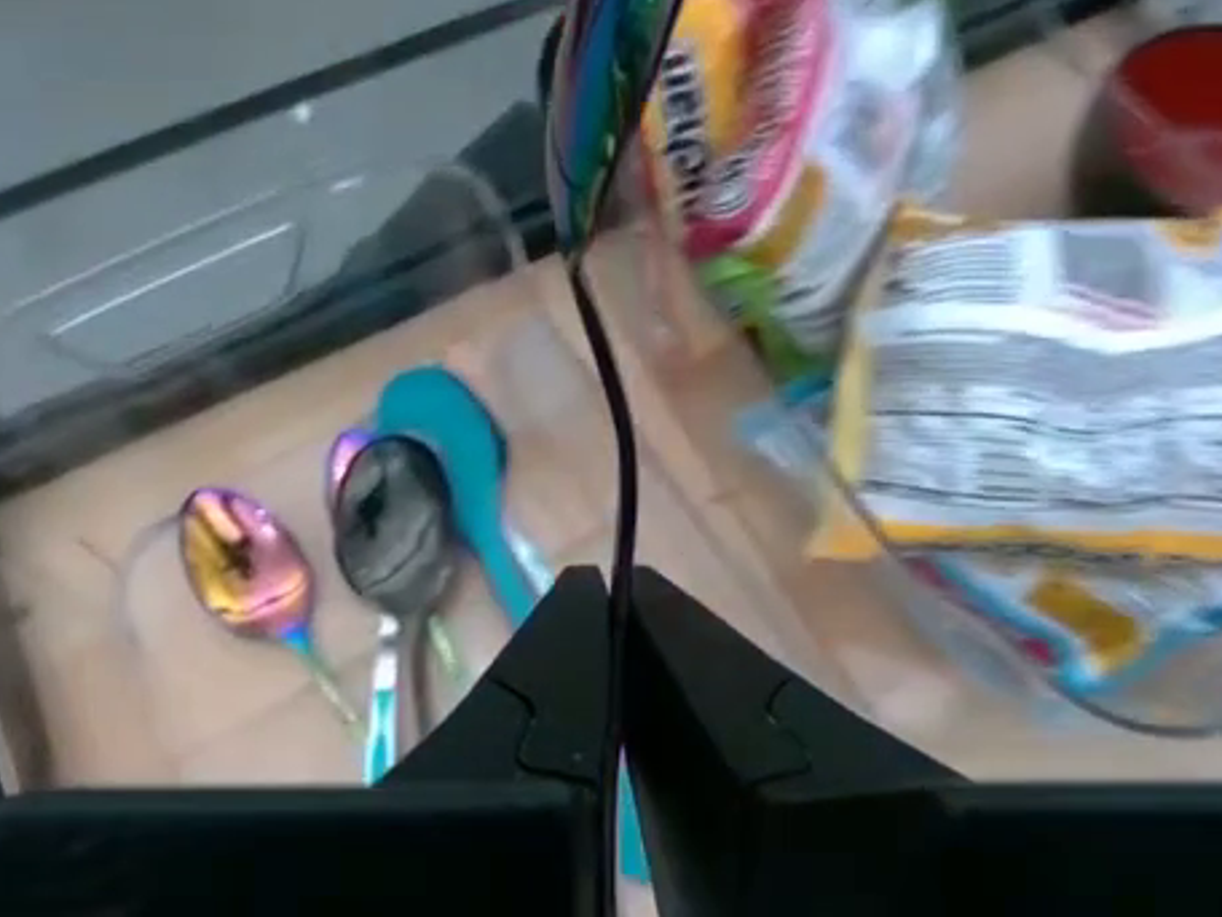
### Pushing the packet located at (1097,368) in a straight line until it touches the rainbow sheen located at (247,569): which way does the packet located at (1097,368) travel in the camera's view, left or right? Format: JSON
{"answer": "left"}

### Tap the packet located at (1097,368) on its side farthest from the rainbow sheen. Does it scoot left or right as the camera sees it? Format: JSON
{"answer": "left"}

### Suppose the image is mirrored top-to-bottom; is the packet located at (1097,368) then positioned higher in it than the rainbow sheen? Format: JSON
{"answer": "no"}

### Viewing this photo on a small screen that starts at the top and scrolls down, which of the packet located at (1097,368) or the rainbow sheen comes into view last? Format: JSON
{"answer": "the rainbow sheen"}

